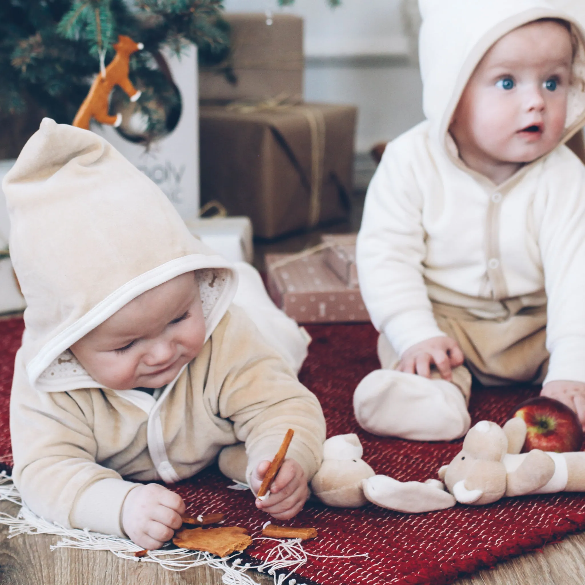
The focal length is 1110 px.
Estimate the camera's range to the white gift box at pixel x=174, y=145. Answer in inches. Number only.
72.8
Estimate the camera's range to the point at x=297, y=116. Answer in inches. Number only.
80.8
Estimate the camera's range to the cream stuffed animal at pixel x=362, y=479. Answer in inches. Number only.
45.4
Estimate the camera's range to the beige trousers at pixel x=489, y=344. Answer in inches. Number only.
54.7
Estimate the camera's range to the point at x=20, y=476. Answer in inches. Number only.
45.1
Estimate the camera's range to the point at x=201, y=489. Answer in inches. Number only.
47.3
